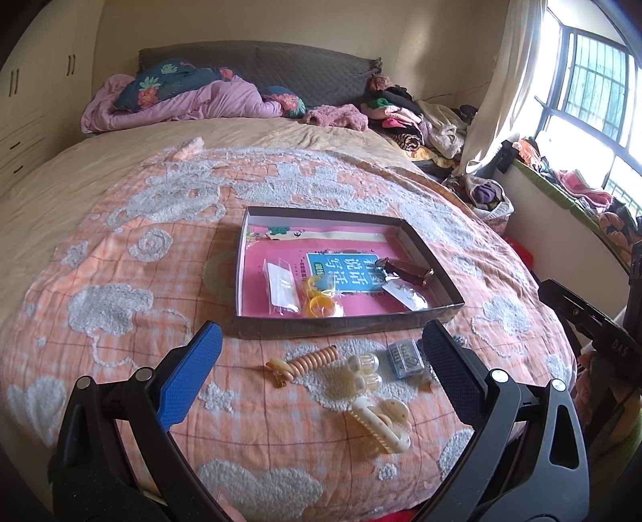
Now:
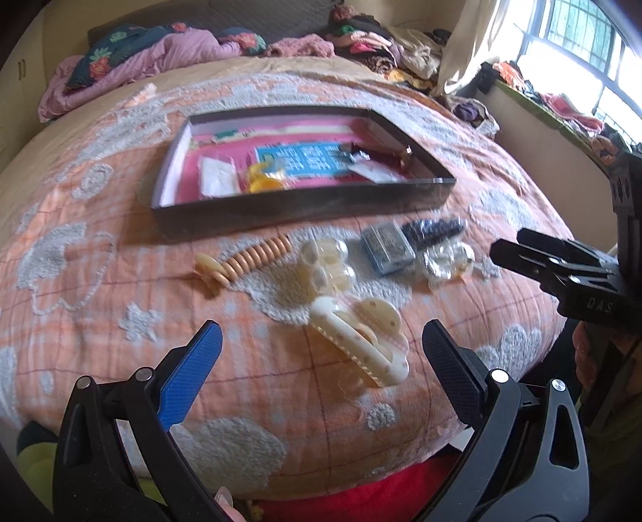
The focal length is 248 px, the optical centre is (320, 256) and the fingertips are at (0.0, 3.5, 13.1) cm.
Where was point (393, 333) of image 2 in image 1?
[403, 421]
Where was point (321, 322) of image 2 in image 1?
[358, 412]
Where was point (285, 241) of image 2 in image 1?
[334, 350]
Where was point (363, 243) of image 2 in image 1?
[388, 353]
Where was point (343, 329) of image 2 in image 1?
[372, 418]
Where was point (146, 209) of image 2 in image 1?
[216, 300]
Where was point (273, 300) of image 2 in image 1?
[323, 393]
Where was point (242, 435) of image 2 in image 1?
[295, 480]
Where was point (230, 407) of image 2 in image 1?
[289, 462]
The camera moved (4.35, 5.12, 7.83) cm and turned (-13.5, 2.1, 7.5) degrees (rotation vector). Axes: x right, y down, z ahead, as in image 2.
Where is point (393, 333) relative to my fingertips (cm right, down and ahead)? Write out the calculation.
In image 1: (403, 421)
Lens distortion: too large to triangulate
Depth ≈ 14.7 cm
Right of the camera ≈ 4.6 cm
Down from the camera ≈ 4.9 cm
From the fingertips = (right, down, depth) − fingertips = (4.6, 4.9, 14.7) − (0.0, 3.5, 13.1) = (4.6, 1.4, 1.6) cm
If I closed now, would that point be between the fingertips? maybe
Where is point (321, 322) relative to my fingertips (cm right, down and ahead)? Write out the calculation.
In image 1: (358, 412)
Lens distortion: too large to triangulate
Depth ≈ 14.7 cm
Right of the camera = (x − centre x) × depth ÷ focal length = (321 − 320) × 14.7 ÷ 248 = 0.1 cm
Down from the camera = (y − centre y) × depth ÷ focal length = (322 − 256) × 14.7 ÷ 248 = 3.9 cm
From the fingertips = (right, down, depth) − fingertips = (0.1, 3.9, 14.7) − (0.0, 3.5, 13.1) = (0.1, 0.4, 1.6) cm
If I closed now, would that point be between the fingertips? maybe
